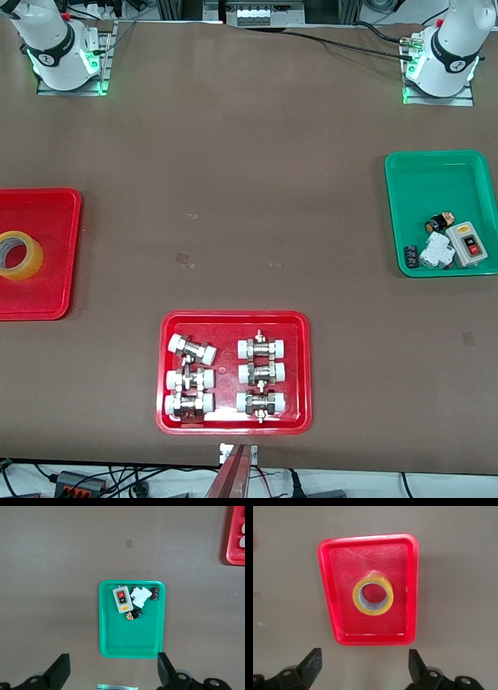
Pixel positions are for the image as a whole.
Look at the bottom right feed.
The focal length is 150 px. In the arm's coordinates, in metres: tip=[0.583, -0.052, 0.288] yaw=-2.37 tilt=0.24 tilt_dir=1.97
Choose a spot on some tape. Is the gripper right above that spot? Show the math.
Tape: pixel (373, 598)
Going straight down, the gripper lands at: (380, 585)
Offset right in the picture ~ -0.022 m
Offset up in the picture ~ -0.041 m
Picture right, in the arm's axes = (cos(yaw), sin(yaw)) = (cos(-2.37), sin(-2.37)) = (-0.717, -0.697)
Picture up, in the arm's axes = (-sin(yaw), cos(yaw)) = (0.697, -0.717)
Move = offset right * picture right + offset up * picture up = -0.022 * (-0.717, -0.697) + (-0.041) * (0.697, -0.717) = (-0.013, 0.045) m
Target = tip + move = (0.583, -0.052) + (-0.013, 0.045) = (0.570, -0.007) m
Distance to move = sqrt((-0.013)**2 + 0.045**2) = 0.047 m
Lined up (within 0.02 m)? 0.047 >= 0.02, so no
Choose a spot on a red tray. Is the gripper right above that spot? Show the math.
Red tray: pixel (368, 638)
Going straight down, the gripper lands at: (380, 585)
Offset right in the picture ~ -0.043 m
Offset up in the picture ~ -0.182 m
Picture right, in the arm's axes = (cos(yaw), sin(yaw)) = (cos(-2.37), sin(-2.37)) = (-0.717, -0.697)
Picture up, in the arm's axes = (-sin(yaw), cos(yaw)) = (0.697, -0.717)
Move = offset right * picture right + offset up * picture up = -0.043 * (-0.717, -0.697) + (-0.182) * (0.697, -0.717) = (-0.096, 0.160) m
Target = tip + move = (0.583, -0.052) + (-0.096, 0.160) = (0.487, 0.108) m
Distance to move = sqrt((-0.096)**2 + 0.160**2) = 0.187 m
Lined up (within 0.02 m)? 0.187 >= 0.02, so no
